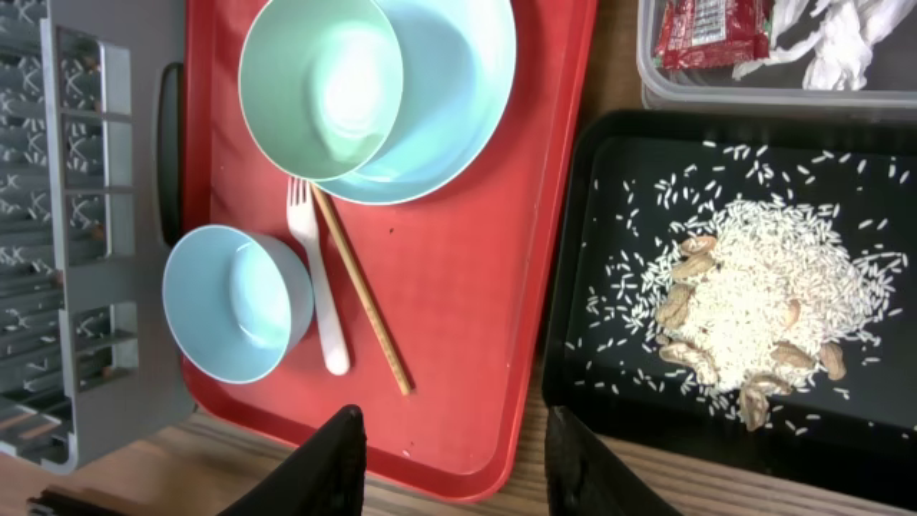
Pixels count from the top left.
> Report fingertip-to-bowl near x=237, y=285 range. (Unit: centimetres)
34.5 centimetres
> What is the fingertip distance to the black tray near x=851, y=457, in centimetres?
30.1 centimetres
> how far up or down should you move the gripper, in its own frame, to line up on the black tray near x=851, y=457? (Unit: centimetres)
down: 14.7 centimetres
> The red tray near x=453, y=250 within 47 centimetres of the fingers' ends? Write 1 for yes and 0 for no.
1
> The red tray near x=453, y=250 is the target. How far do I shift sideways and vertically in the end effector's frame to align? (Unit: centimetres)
left: 0.2 centimetres, down: 6.0 centimetres
